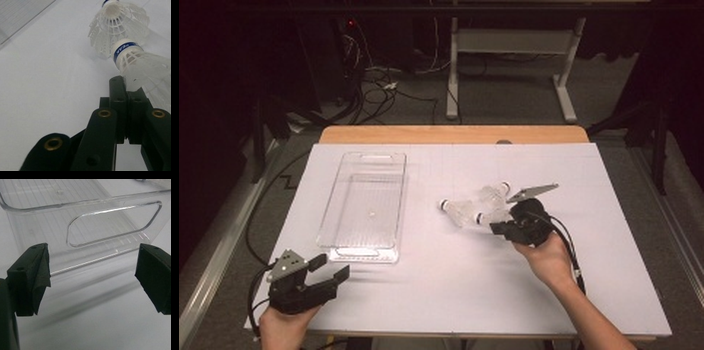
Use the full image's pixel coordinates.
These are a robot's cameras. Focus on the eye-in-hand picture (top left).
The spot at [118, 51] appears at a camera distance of 11.7 centimetres.
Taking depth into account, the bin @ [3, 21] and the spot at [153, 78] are 26.4 centimetres apart.
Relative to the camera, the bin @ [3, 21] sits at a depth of 27.1 centimetres.
